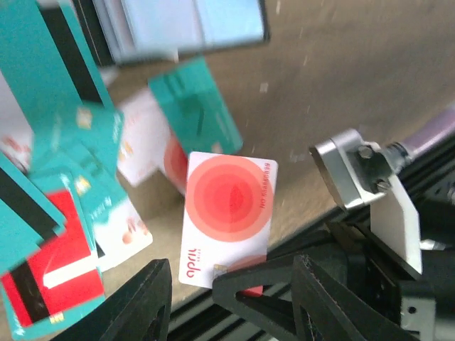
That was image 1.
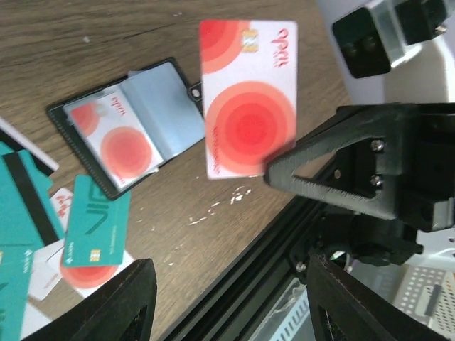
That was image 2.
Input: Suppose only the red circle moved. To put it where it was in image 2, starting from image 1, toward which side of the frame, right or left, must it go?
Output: Left
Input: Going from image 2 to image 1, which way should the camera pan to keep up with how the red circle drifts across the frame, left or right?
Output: Right
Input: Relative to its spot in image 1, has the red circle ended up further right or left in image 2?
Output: Left
